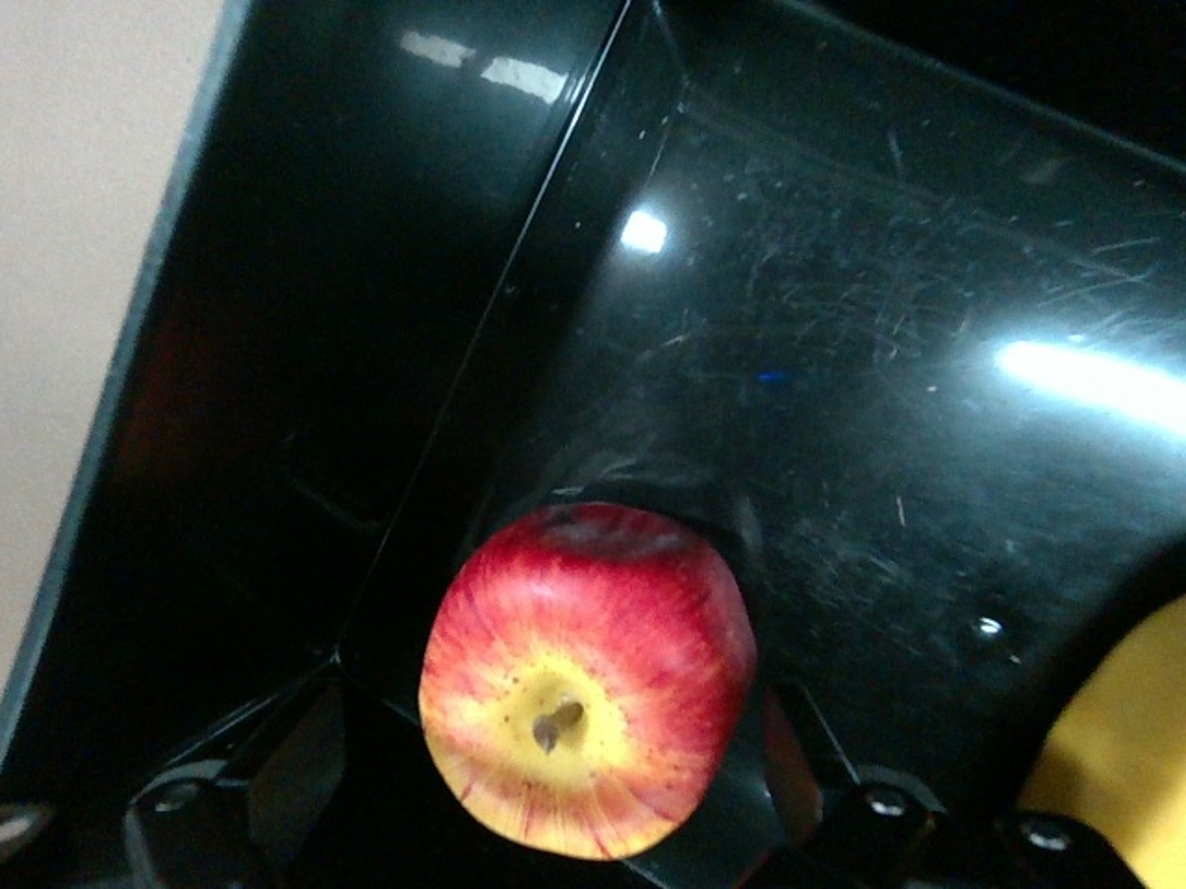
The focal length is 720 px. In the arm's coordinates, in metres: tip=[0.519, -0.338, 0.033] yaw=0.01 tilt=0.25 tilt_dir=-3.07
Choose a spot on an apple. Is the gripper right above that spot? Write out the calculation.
Apple: at (588, 676)
Spot straight below the gripper: (553, 723)
Offset right in the picture ≈ 0.016 m
Offset up in the picture ≈ 0.025 m
Picture right, in the arm's axes = (cos(yaw), sin(yaw)) = (cos(0.01), sin(0.01)) = (1.000, 0.010)
Picture up, in the arm's axes = (-sin(yaw), cos(yaw)) = (-0.010, 1.000)
Move = offset right × picture right + offset up × picture up = 0.016 × (1.000, 0.010) + 0.025 × (-0.010, 1.000) = (0.016, 0.025) m
New position = tip + move = (0.519, -0.338) + (0.016, 0.025) = (0.535, -0.313) m
Distance to move = √(0.016² + 0.025²) = 0.030 m
Lined up (within 0.02 m)? 0.030 ≥ 0.02, so no
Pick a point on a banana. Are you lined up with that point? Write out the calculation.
Banana: at (1122, 760)
Spot straight below the gripper: (553, 723)
Offset right in the picture ≈ 0.117 m
Offset up in the picture ≈ 0.000 m
Picture right, in the arm's axes = (cos(yaw), sin(yaw)) = (cos(0.01), sin(0.01)) = (1.000, 0.010)
Picture up, in the arm's axes = (-sin(yaw), cos(yaw)) = (-0.010, 1.000)
Move = offset right × picture right + offset up × picture up = 0.117 × (1.000, 0.010) + 0.000 × (-0.010, 1.000) = (0.117, 0.001) m
New position = tip + move = (0.519, -0.338) + (0.117, 0.001) = (0.636, -0.337) m
Distance to move = √(0.117² + 0.001²) = 0.117 m
Lined up (within 0.02 m)? 0.117 ≥ 0.02, so no
